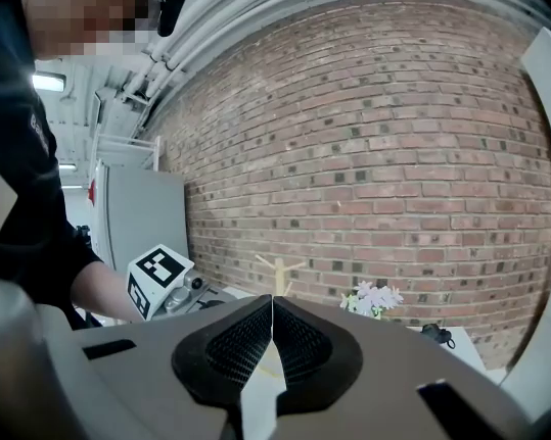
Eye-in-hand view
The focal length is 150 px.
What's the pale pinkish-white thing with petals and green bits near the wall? A bunch of flowers
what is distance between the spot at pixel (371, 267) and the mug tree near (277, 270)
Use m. 0.398
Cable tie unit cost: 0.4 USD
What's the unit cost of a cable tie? 0.4 USD
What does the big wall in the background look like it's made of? It looks like it's made of reddish brick.
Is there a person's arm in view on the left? Yes, an arm in a dark sleeve is visible on the left.
